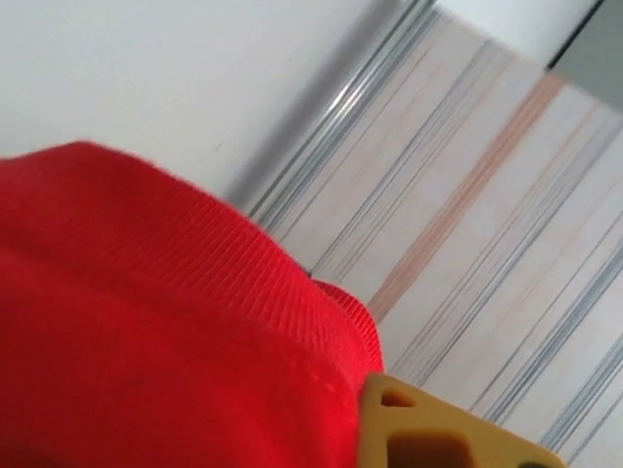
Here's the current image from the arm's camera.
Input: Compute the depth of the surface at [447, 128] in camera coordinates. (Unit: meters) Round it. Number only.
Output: 0.84
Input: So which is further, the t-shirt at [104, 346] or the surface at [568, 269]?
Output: surface at [568, 269]
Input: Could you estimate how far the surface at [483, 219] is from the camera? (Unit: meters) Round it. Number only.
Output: 0.81
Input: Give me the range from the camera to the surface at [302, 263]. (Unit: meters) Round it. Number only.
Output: 0.88
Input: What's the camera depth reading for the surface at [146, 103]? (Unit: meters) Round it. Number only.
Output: 0.67
